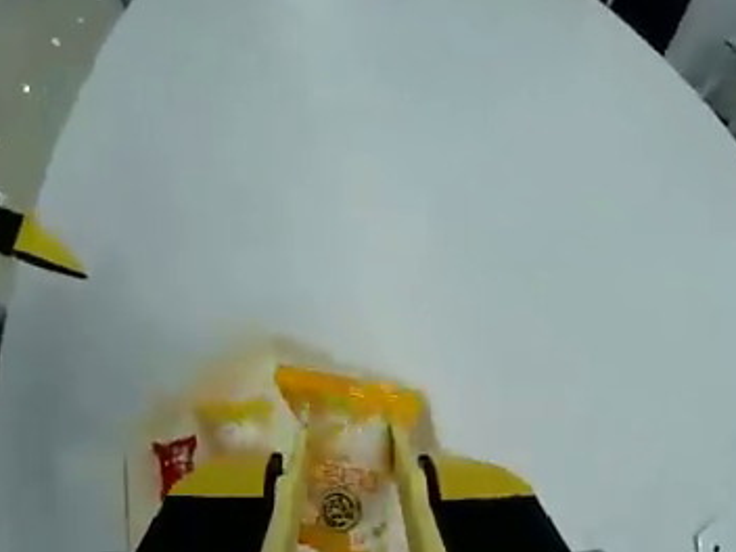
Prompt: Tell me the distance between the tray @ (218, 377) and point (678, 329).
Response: ~445 mm

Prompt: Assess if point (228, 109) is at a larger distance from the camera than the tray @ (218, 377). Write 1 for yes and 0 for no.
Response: 1

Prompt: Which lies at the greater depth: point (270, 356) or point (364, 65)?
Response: point (364, 65)

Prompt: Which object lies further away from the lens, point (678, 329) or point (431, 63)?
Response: point (431, 63)

